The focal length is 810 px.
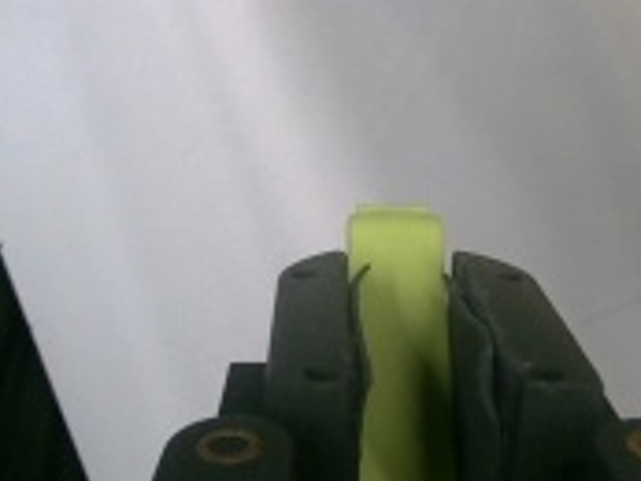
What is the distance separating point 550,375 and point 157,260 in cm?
27.6

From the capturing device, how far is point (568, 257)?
32.0 centimetres

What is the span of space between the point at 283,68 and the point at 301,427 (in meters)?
0.281

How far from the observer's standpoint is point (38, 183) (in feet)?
1.135

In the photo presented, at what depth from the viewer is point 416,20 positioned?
0.339 m

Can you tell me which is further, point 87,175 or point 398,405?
point 87,175

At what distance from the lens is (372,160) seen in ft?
1.094

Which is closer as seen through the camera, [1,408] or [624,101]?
[624,101]

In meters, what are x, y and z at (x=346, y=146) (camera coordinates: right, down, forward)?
(0.011, -0.038, 0.335)

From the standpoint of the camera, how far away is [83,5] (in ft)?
1.158

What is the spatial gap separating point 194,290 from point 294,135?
0.077 meters

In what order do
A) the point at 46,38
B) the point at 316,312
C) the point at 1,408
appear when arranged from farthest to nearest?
1. the point at 1,408
2. the point at 46,38
3. the point at 316,312

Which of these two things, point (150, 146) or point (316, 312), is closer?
point (316, 312)

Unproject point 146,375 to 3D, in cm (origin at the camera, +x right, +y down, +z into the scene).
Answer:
(-7.2, 5.6, 33.2)

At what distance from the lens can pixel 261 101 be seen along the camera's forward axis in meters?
0.341

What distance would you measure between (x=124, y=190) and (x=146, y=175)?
0.011m

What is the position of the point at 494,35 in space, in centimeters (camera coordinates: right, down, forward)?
(7.1, -8.3, 33.5)

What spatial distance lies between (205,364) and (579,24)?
20.6 centimetres

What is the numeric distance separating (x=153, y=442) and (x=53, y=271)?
0.273 feet

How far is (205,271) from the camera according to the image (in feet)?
1.097

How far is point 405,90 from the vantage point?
1.101ft

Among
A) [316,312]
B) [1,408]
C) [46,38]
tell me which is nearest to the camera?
[316,312]

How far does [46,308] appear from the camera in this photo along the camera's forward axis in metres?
0.339
